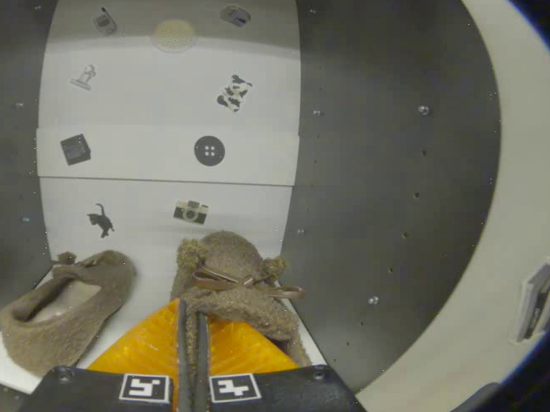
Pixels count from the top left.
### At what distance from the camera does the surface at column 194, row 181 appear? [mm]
roughly 317 millimetres

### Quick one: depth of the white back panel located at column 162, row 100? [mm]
roughly 277 millimetres

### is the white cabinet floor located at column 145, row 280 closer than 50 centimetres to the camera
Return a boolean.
true

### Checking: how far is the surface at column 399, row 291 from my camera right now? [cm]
roughly 17.9 centimetres

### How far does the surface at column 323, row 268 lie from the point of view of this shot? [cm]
roughly 28.8 centimetres

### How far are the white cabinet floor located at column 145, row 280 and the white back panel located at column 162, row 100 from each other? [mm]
roughly 274 millimetres

